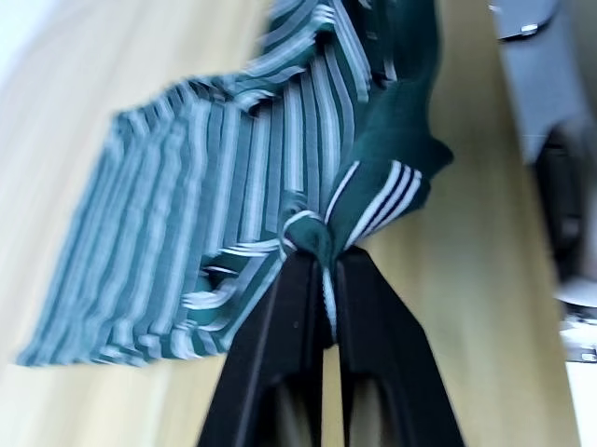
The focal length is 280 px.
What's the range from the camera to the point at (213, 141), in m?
0.263

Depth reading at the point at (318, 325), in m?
0.069

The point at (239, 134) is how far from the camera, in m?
0.255

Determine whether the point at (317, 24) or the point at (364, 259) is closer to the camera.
point at (364, 259)

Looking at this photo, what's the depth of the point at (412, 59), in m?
0.157

